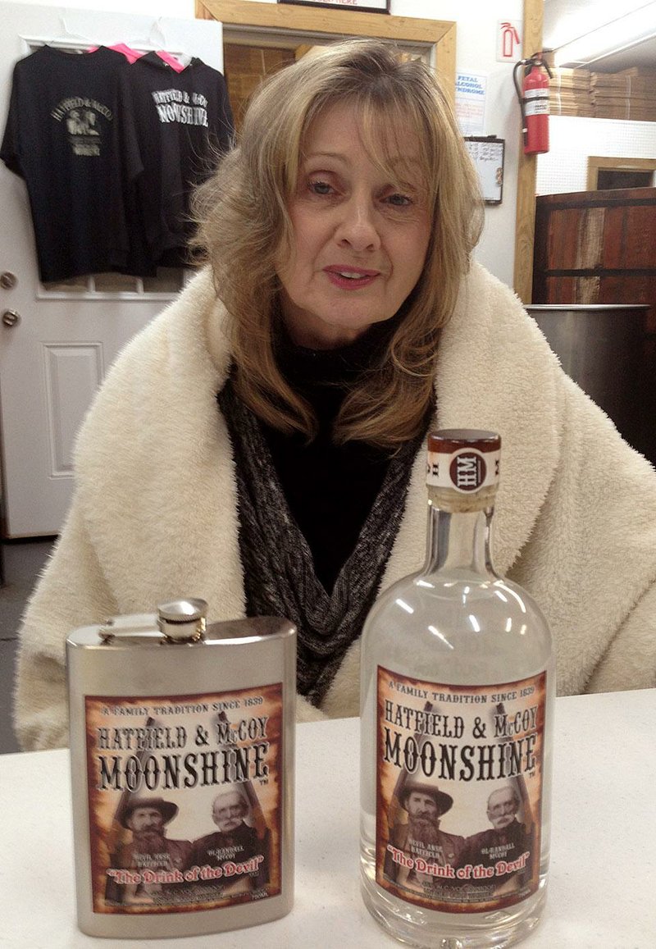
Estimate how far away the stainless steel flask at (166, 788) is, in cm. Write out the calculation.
Edges: (185, 599), (185, 937)
Physical size ≈ 15.9 cm
Size in pixels = 937 − 599 = 338 px
Focal length ≈ 850 px
Depth = focal length × physical size ÷ size in pixels = 850 × 15.9 ÷ 338 = 40.0 cm
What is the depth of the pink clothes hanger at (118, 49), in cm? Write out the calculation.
Edges: (86, 49), (146, 53)
Physical size ≈ 21.2 cm
Size in pixels = √((146 − 86)² + (53 − 49)²) = 60 px
Depth = focal length × physical size ÷ size in pixels = 850 × 21.2 ÷ 60 = 300.3 cm
